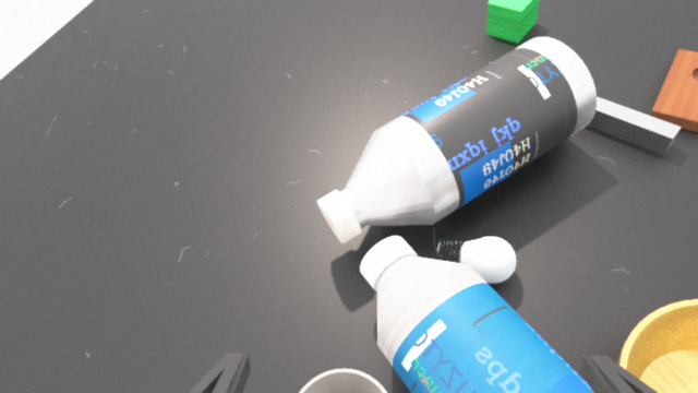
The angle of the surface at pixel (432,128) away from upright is 82°.
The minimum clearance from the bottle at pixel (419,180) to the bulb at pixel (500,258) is 10 millimeters.
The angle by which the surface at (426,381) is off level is 52°.
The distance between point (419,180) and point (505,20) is 203 millimeters.
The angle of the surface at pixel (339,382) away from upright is 3°.
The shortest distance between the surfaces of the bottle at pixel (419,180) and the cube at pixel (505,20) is 65 millimeters.
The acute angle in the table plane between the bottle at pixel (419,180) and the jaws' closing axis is 31°.
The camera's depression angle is 53°.
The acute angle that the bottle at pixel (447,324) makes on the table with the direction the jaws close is 55°.
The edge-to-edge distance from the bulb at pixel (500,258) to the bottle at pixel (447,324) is 10 millimeters.
